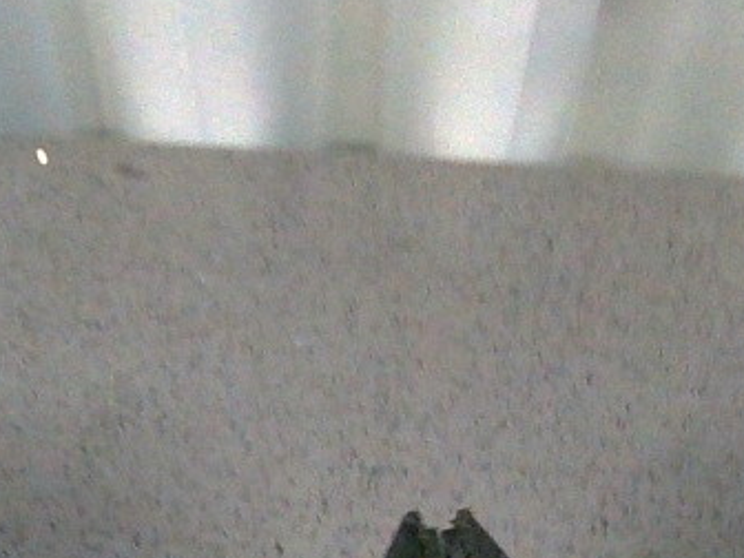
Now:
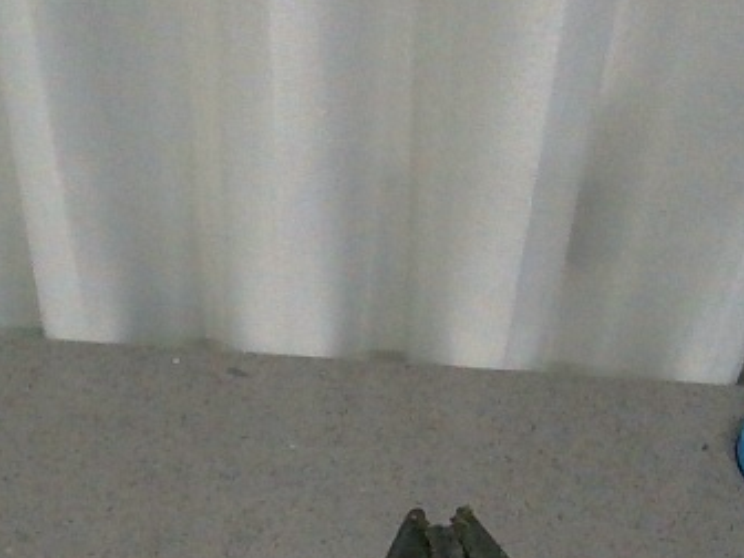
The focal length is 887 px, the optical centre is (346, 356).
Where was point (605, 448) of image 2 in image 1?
[652, 274]
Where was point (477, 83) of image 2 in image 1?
out of view
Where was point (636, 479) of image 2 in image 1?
[698, 319]
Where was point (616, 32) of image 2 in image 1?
out of view
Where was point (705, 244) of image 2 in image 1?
out of view
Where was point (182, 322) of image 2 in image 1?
[55, 101]
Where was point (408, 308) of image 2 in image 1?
[373, 75]
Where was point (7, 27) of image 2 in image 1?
out of view
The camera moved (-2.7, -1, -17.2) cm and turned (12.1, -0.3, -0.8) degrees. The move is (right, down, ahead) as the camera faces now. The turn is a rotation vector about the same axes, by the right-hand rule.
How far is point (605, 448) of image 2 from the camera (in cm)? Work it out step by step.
Match in image 1: (652, 274)
Lens distortion: small
With the camera's turn undone = (652, 274) rotated by (-12.1, 0.3, 0.8) degrees = (658, 466)
Shift in x = 658 − 605 = 53 px
Pixels from centre = 658 − 346 = 312 px
Depth = (focal length × move right − pixels from centre × move ahead) ÷ shift = (887 × (-2.7) − 312 × (-17.2)) ÷ 53 = (-2394.9 − (-5366.4)) ÷ 53 = 2971.5 ÷ 53 = 56.1 cm
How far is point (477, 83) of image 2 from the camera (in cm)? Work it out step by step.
Match in image 1: out of view, so can't triangulate
Depth by eye ≈ 52.3 cm
